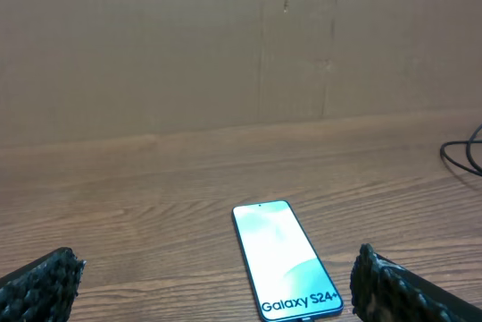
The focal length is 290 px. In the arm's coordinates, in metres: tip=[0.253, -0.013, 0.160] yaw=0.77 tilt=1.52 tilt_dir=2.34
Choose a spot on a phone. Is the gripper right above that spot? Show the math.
Phone: at (296, 295)
Spot straight below the gripper: below the image
Error right in the image ≈ 0.066 m
Error up in the image ≈ 0.103 m
Image right, in the arm's axes = (cos(yaw), sin(yaw)) = (cos(0.77), sin(0.77)) = (0.718, 0.696)
Image up, in the arm's axes = (-sin(yaw), cos(yaw)) = (-0.696, 0.718)
Move = error right × image right + error up × image up = 0.066 × (0.718, 0.696) + 0.103 × (-0.696, 0.718) = (-0.024, 0.120) m
Target = tip + move = (0.253, -0.013) + (-0.024, 0.120) = (0.229, 0.107) m
Length of the move = √((-0.024)² + 0.120²) = 0.122 m
Lined up (within 0.02 m)? 0.122 ≥ 0.02, so no
